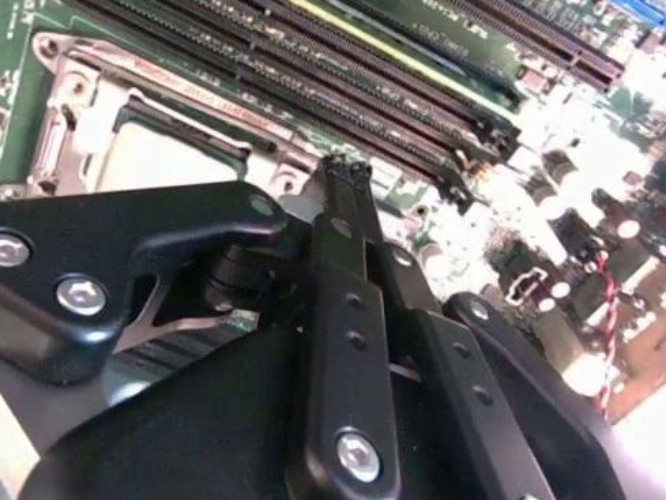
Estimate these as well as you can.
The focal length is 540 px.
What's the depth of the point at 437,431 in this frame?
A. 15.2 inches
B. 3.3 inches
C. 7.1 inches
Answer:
B
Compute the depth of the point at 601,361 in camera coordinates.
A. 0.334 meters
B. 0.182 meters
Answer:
B
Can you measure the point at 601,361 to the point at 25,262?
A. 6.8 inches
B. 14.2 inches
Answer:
A
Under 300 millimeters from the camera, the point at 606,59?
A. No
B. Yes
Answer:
B
